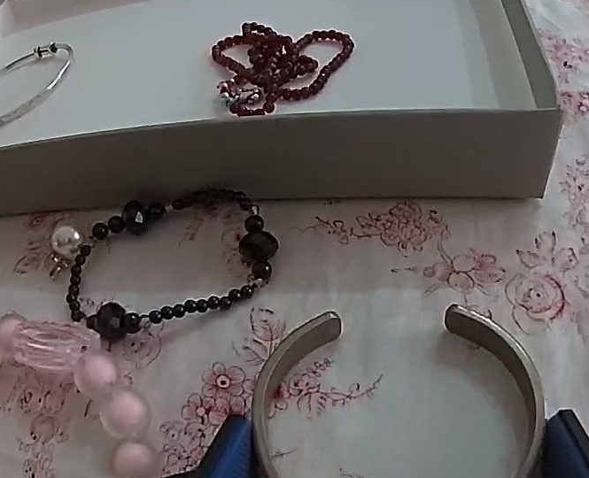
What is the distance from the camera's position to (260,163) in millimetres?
159

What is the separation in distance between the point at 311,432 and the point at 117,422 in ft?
0.156

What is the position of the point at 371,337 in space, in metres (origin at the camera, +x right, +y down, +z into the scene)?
(0.019, 0.025, 0.137)

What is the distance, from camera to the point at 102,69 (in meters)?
0.256

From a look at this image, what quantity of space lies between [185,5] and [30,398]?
0.763ft

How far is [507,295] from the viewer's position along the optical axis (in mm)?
138

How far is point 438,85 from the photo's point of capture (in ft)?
0.665

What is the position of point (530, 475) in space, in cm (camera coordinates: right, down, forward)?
(5.0, 5.2, 10.3)

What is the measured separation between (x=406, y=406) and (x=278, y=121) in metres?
0.081

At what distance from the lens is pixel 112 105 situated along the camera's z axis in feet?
0.757

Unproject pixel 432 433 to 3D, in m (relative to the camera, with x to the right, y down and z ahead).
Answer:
(0.031, 0.045, 0.117)

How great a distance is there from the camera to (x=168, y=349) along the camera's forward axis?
0.145 meters

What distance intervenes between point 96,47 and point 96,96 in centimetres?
5.5

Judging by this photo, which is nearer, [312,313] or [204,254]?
[312,313]

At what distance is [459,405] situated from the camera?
0.395ft

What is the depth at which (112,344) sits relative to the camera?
0.148 m

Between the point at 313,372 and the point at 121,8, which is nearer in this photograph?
the point at 313,372

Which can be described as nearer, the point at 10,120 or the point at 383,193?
the point at 383,193

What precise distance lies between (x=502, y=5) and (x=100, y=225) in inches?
7.18

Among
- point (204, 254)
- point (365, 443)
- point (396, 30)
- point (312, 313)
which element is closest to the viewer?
point (365, 443)

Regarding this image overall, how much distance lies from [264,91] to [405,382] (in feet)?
0.429

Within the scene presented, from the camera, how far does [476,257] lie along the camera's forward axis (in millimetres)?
148

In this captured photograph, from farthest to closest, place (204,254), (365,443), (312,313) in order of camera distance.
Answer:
(204,254) > (312,313) > (365,443)
